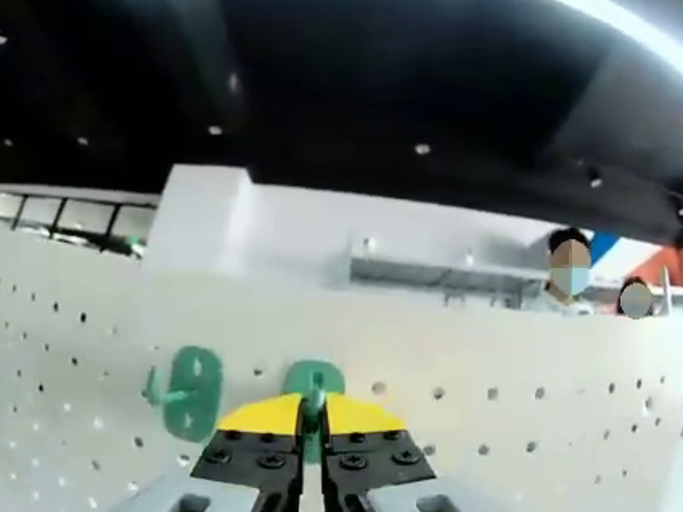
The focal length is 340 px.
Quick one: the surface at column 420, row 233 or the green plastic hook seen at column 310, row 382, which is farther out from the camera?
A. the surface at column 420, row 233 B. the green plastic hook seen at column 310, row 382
A. the surface at column 420, row 233
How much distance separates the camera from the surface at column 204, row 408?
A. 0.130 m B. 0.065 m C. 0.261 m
A. 0.130 m
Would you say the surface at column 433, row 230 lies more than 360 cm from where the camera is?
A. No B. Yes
A. No
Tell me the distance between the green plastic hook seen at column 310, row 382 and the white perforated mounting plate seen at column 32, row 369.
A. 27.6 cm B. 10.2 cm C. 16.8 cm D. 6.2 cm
C. 16.8 cm
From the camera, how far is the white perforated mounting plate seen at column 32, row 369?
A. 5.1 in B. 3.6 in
A. 5.1 in
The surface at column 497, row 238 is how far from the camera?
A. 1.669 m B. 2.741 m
B. 2.741 m
